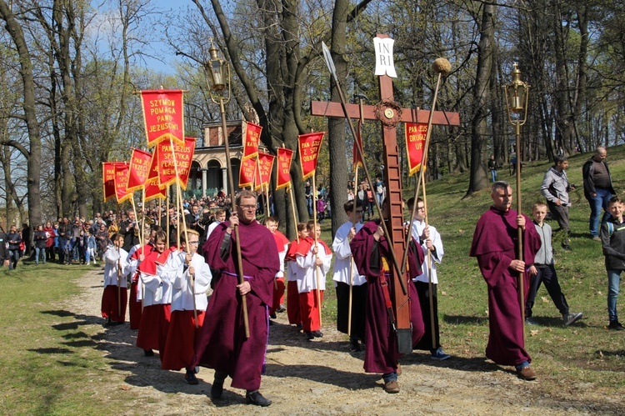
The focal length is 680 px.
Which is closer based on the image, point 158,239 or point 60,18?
point 158,239

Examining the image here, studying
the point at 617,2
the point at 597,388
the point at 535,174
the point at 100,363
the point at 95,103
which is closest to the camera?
the point at 597,388

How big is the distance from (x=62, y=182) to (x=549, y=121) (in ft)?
72.7

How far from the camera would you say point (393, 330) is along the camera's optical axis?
6879 mm

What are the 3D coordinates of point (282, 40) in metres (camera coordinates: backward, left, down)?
(-16.84, 0.74, -4.16)

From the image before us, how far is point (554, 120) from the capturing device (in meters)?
28.4

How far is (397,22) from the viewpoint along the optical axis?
24.9 m

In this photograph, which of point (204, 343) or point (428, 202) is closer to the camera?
point (204, 343)

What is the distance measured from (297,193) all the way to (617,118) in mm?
32666

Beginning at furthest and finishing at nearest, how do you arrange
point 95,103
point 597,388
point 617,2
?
point 95,103 > point 617,2 > point 597,388

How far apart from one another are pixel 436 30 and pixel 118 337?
1515 centimetres

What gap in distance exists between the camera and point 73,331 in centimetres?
1173

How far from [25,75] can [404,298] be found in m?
23.0

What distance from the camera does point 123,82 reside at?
32.6m

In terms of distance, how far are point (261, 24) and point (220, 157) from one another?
4048 cm

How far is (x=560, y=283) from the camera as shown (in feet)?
39.0

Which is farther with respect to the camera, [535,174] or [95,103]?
[95,103]

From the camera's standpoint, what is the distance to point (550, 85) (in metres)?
28.6

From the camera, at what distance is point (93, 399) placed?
6.98 metres

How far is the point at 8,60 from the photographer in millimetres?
24516

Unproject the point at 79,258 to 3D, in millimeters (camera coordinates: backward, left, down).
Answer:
(-28359, 9747, 2127)

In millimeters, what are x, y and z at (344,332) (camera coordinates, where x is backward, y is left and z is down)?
(-9602, -455, 1759)

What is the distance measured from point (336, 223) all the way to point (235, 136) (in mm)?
42394
